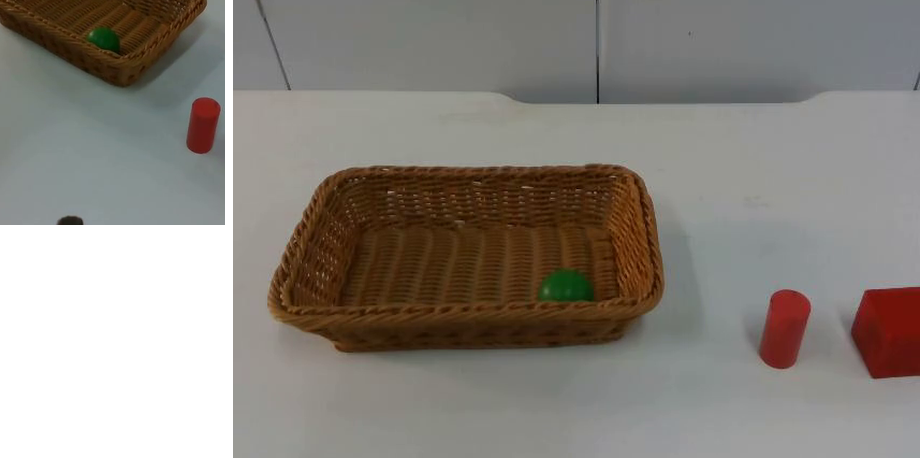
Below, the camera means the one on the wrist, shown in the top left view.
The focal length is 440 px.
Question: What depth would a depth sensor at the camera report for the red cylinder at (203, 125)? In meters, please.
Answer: Depth: 0.453 metres.

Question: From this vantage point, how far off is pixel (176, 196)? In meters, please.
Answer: I'd say 0.449 metres.

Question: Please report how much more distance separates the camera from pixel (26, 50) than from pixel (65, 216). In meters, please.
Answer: That's about 0.180 metres.

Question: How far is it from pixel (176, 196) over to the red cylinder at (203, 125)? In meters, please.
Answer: Estimated: 0.078 metres.

